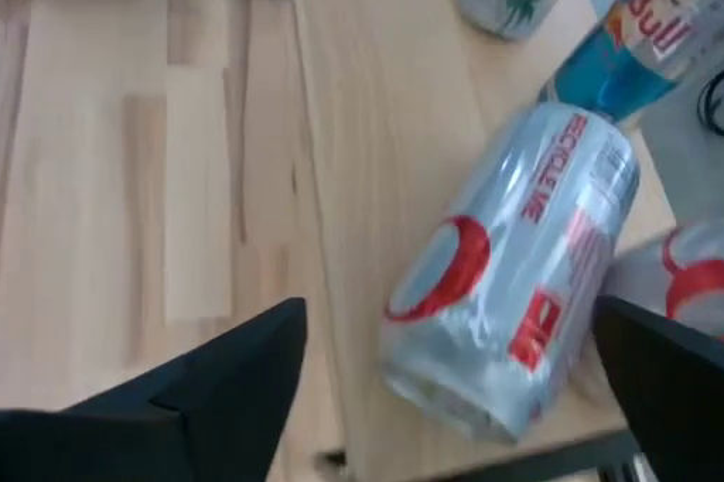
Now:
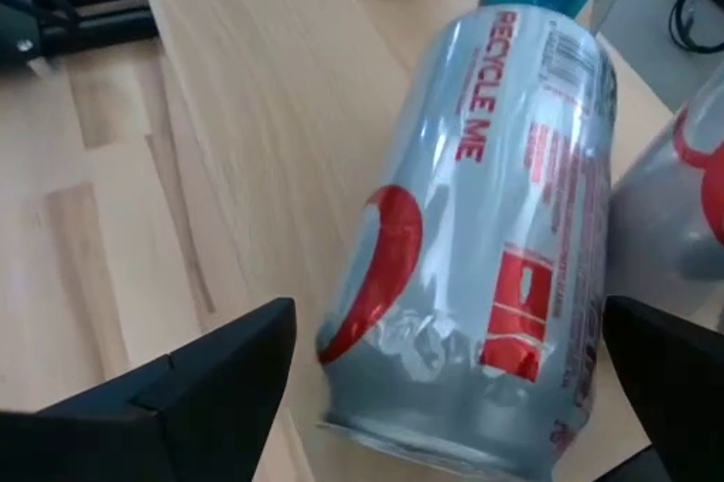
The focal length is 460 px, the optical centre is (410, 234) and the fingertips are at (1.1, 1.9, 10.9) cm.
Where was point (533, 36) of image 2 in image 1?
[594, 141]
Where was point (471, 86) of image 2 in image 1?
[543, 166]
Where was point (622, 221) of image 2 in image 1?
[610, 286]
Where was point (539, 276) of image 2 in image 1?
[553, 310]
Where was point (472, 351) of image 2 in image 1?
[503, 346]
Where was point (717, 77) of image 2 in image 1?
[711, 213]
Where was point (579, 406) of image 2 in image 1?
[550, 401]
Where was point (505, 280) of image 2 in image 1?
[533, 306]
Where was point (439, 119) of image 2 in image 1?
[511, 175]
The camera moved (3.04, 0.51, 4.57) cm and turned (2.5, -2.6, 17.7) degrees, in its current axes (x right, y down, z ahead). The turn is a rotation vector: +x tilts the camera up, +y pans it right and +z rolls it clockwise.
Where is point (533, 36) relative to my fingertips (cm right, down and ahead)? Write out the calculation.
Match in image 1: (594, 141)
Lens distortion: small
Corrected for the turn = (594, 141) rotated by (-2.5, 2.6, -17.7) degrees = (582, 105)
Parallax in y = 105 − 36 = 69 px
Pixels from centre = 105 − 234 = -129 px
Depth = (focal length × move down − pixels from centre × move ahead) / parallax = (460 × 0.51 − (-129) × 4.57) / 69 = (234.6 − (-589.53)) / 69 = 824.13 / 69 = 11.9 cm
Right of the camera = (x − centre x) × depth / focal length = (533 − 410) × 11.9 / 460 = 3.2 cm
Down from the camera = (y − centre y) × depth / focal length = (36 − 234) × 11.9 / 460 = -5.1 cm
From the fingertips = (right, down, depth) − fingertips = (3.2, -5.1, 11.9) − (1.1, 1.9, 10.9) = (2.1, -7.0, 1.0) cm
Would closing now pinch that exact spot? no
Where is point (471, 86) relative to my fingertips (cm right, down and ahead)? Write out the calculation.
Match in image 1: (543, 166)
Lens distortion: small
Corrected for the turn = (543, 166) rotated by (-2.5, 2.6, -17.7) degrees = (540, 145)
Parallax in x = 540 − 471 = 69 px
Pixels from centre = 540 − 410 = 130 px
Depth = (focal length × move right − pixels from centre × move ahead) / parallax = (460 × 3.04 − 130 × 4.57) / 69 = (1398.4 − 594.1) / 69 = 804.3 / 69 = 11.7 cm
Right of the camera = (x − centre x) × depth / focal length = (471 − 410) × 11.7 / 460 = 1.6 cm
Down from the camera = (y − centre y) × depth / focal length = (86 − 234) × 11.7 / 460 = -3.8 cm
From the fingertips = (right, down, depth) − fingertips = (1.6, -3.8, 11.7) − (1.1, 1.9, 10.9) = (0.5, -5.7, 0.8) cm
Would closing now pinch that exact spot? no
